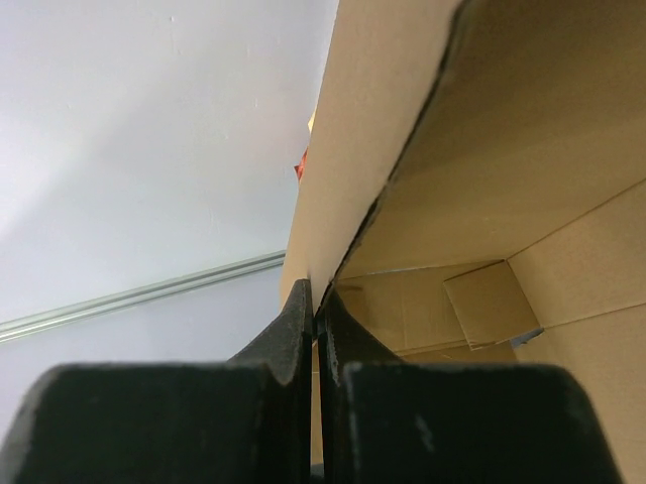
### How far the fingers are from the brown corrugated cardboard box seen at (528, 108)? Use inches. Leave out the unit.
4

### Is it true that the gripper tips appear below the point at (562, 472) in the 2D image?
no

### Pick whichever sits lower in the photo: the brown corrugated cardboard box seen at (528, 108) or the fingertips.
the fingertips

